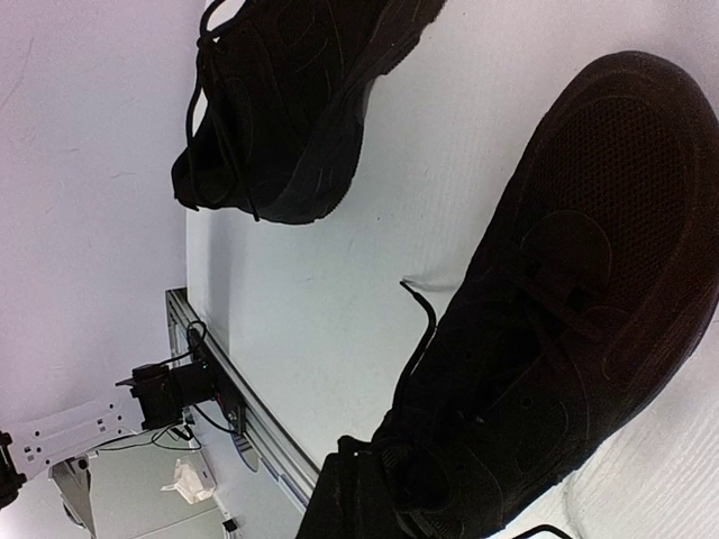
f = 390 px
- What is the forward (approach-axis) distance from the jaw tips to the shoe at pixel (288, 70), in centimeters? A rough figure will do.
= 16
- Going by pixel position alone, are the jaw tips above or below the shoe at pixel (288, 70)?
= Below.
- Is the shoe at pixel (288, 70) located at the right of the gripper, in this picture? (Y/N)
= N.
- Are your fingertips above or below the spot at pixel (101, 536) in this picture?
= Above.
